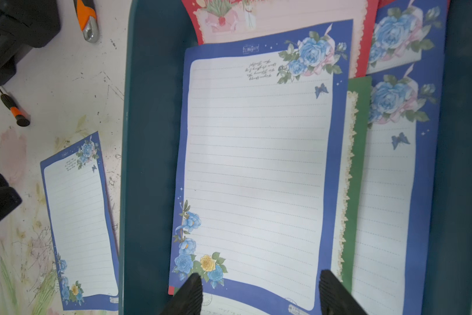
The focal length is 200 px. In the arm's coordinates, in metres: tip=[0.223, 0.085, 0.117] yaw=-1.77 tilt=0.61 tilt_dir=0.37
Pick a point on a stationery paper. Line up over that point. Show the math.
Stationery paper: pixel (73, 175)
Going straight down, the gripper lands at: (294, 234)
Error right in the picture ≈ -0.364 m
Error up in the picture ≈ 0.049 m
Picture right, in the arm's axes = (cos(yaw), sin(yaw)) = (cos(-1.77), sin(-1.77)) = (-0.198, -0.980)
Picture up, in the arm's axes = (-sin(yaw), cos(yaw)) = (0.980, -0.198)
Move = error right × picture right + error up × picture up = -0.364 × (-0.198, -0.980) + 0.049 × (0.980, -0.198) = (0.120, 0.347) m
New position = tip + move = (0.223, 0.085) + (0.120, 0.347) = (0.343, 0.432) m
Distance to move = √(0.120² + 0.347²) = 0.367 m
Lined up before moving (within 0.02 m)? 0.367 ≥ 0.02, so no
